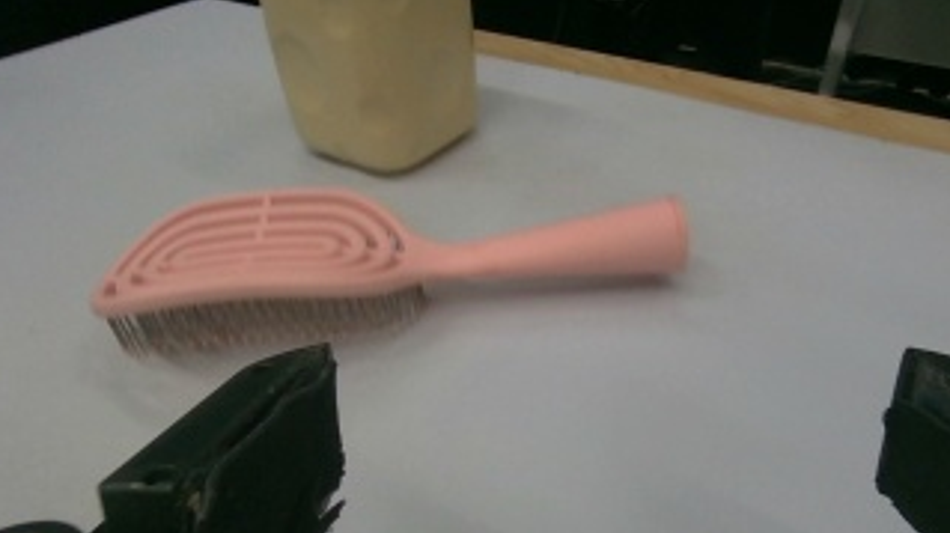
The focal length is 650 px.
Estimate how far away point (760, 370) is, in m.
0.233
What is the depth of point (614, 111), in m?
0.397
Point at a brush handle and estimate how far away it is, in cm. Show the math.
Position in the image: (620, 242)
Edges: (469, 279), (687, 231)
Apparent size = sqrt((687 - 469)**2 + (279 - 231)**2) = 223 px
Actual size ~ 8.5 cm
Distance = focal length * actual size / apparent size = 650 * 8.5 / 223 = 24.8 cm
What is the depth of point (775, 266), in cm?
27.8
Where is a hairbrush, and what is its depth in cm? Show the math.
Position in the image: (296, 263)
Edges: (103, 283), (687, 228)
Apparent size = sqrt((687 - 103)**2 + (283 - 228)**2) = 587 px
Actual size ~ 21.4 cm
Distance = focal length * actual size / apparent size = 650 * 21.4 / 587 = 23.7 cm
